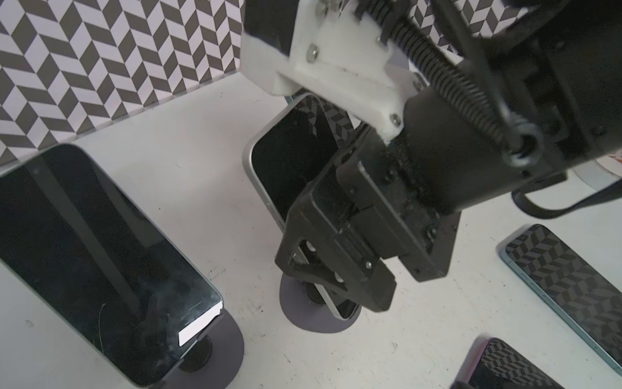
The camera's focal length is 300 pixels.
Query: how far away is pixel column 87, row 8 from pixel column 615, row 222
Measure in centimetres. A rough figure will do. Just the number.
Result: 68
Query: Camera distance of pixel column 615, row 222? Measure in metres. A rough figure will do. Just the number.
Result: 0.37
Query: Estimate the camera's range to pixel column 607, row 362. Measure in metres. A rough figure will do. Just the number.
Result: 0.26
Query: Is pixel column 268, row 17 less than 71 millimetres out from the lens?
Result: no
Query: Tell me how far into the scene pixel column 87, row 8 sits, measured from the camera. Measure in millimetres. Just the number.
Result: 377
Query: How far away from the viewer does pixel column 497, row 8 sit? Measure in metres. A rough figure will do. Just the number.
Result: 0.58
